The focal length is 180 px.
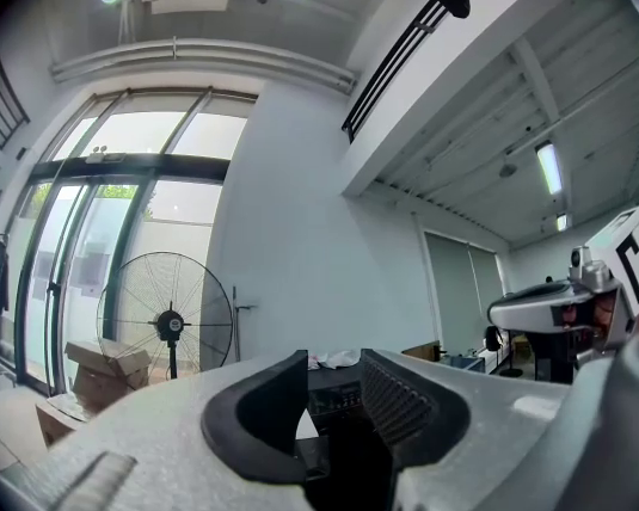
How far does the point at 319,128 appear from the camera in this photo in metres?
2.227

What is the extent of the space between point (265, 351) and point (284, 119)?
8.604 feet

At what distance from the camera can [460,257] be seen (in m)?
2.626

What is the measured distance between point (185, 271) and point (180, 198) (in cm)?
116.3

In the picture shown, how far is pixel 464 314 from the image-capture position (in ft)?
7.311

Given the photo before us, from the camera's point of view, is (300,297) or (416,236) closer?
(300,297)

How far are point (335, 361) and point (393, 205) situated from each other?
199.4 cm

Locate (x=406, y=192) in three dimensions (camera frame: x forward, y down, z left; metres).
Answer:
(2.205, -0.868, -1.167)

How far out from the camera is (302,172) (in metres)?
1.850

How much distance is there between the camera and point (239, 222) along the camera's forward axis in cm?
146.5

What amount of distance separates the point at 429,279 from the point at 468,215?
1774 mm

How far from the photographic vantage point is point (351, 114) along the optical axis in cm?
223.7

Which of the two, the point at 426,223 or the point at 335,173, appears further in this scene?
the point at 426,223

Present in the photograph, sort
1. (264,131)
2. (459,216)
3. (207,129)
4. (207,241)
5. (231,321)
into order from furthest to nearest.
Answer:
(459,216) → (207,129) → (264,131) → (207,241) → (231,321)

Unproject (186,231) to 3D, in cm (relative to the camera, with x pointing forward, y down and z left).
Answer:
(164.5, -25.2, 134.9)

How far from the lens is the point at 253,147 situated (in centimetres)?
177.1

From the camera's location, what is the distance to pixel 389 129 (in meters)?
1.198

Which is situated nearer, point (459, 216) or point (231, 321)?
point (231, 321)

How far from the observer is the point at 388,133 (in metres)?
1.217

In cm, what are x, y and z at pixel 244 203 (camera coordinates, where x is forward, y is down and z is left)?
(153.3, -45.8, 66.9)

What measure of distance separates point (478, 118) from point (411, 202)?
1.295m

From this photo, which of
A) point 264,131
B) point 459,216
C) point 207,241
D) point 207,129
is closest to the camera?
point 207,241

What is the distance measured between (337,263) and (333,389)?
1145 mm
